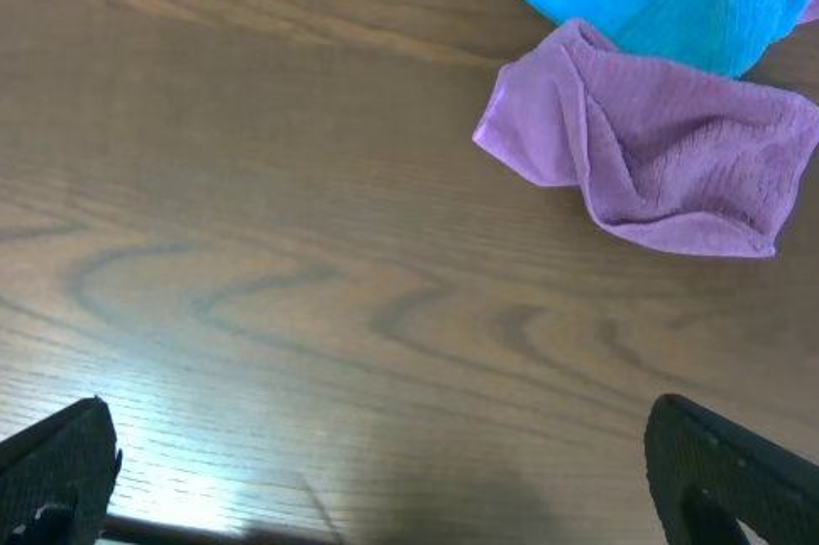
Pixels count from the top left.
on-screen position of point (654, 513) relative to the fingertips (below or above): below
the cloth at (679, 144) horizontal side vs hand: right
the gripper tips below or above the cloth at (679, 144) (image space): below
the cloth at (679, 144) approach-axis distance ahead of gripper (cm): 32
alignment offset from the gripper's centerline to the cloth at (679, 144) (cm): 22 to the right, 3 down
